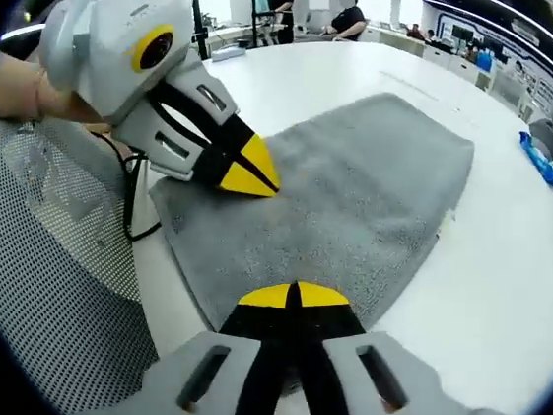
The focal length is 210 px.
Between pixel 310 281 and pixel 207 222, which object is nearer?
pixel 310 281

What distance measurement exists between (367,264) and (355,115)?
0.657 feet

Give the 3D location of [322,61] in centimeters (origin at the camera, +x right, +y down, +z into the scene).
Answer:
(12.0, -38.4, 44.1)

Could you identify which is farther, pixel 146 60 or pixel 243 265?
pixel 243 265

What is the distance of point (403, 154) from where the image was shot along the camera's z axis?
0.19m

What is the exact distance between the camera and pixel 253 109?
0.28 m

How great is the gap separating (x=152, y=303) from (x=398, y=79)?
59.6 centimetres

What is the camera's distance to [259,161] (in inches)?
6.20

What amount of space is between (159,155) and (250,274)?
99mm

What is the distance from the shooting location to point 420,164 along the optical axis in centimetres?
17.8

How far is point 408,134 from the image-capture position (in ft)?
0.70

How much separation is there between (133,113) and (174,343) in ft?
0.51

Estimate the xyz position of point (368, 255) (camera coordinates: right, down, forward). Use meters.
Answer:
(0.060, 0.033, 0.126)

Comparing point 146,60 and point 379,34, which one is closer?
point 146,60

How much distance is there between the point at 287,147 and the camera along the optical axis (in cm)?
20.5

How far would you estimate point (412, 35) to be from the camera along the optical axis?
191.5cm

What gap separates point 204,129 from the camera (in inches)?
5.72
